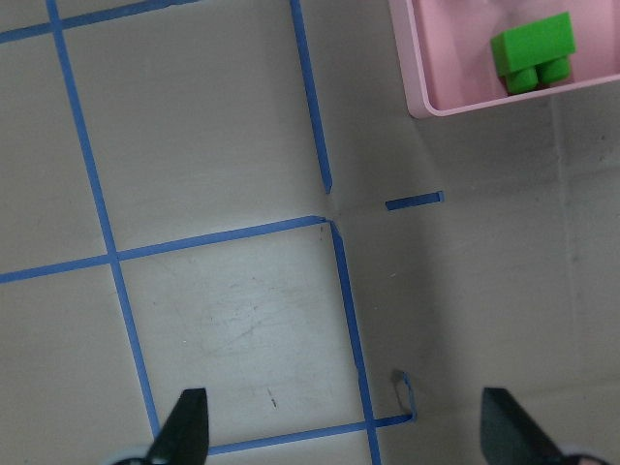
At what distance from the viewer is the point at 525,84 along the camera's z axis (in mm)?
428

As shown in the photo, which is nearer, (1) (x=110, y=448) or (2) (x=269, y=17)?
(2) (x=269, y=17)

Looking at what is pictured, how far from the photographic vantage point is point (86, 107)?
0.462m

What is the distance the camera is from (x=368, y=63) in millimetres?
452

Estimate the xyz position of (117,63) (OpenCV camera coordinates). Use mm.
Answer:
(-198, -174, 456)

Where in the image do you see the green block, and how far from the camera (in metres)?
[534, 48], 0.416 metres

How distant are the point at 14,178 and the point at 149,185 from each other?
145mm

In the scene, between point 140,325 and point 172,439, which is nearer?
point 172,439

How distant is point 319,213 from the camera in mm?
474

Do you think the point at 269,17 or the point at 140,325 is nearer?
the point at 269,17

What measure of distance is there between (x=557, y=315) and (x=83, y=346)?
51.9cm

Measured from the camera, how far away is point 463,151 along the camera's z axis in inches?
18.19

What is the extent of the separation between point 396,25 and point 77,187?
0.362 metres

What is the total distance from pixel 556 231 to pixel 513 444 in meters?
0.408

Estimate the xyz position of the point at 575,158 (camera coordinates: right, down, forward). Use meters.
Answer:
(0.271, -0.078, 0.461)

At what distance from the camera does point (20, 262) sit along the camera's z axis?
0.485 metres

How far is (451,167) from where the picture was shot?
46.4 cm

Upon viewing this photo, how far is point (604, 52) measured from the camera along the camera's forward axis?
44.7 cm
